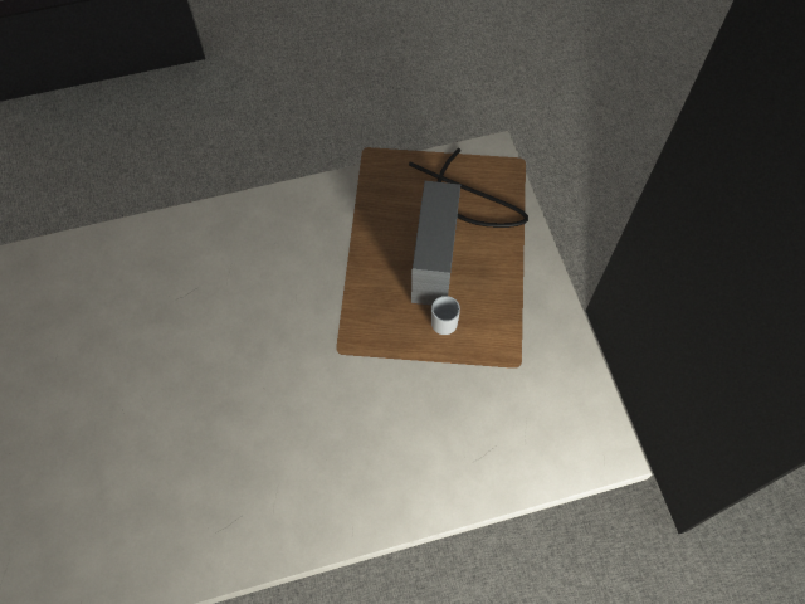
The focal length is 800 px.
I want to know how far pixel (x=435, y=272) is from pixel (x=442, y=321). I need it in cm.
7.3cm
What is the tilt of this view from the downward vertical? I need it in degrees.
26°
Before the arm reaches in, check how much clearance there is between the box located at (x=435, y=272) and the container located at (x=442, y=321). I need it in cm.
0.5cm
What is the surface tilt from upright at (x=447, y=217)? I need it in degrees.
90°
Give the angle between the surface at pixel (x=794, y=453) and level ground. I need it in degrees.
90°
